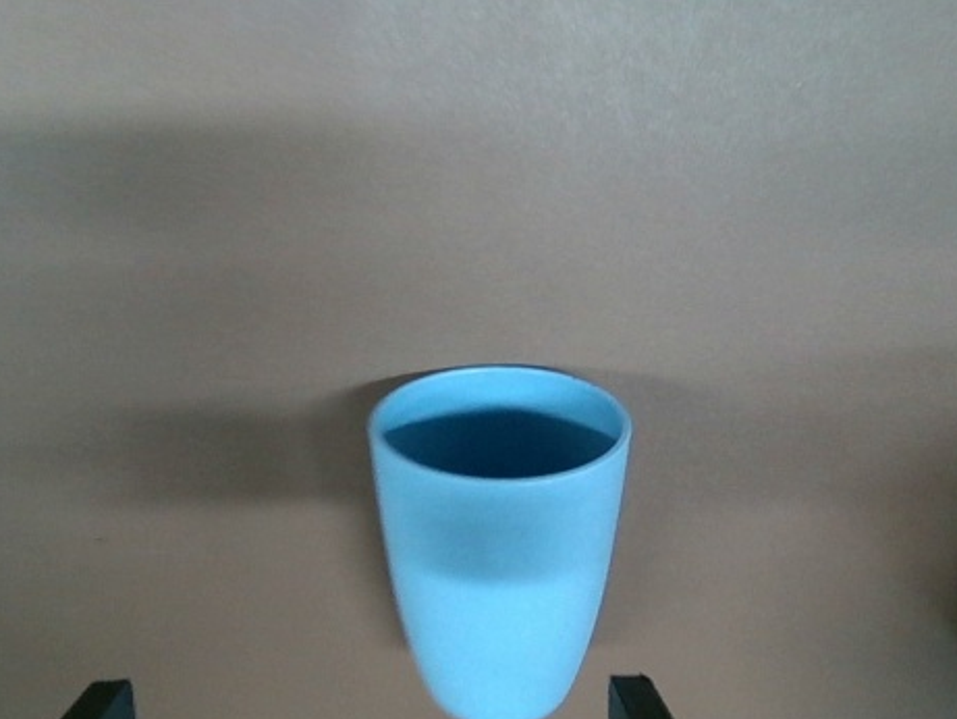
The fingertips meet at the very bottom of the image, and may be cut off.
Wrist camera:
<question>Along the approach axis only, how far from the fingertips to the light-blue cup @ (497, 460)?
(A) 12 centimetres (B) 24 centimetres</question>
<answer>A</answer>
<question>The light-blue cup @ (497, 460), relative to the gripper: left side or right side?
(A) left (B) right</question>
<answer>B</answer>
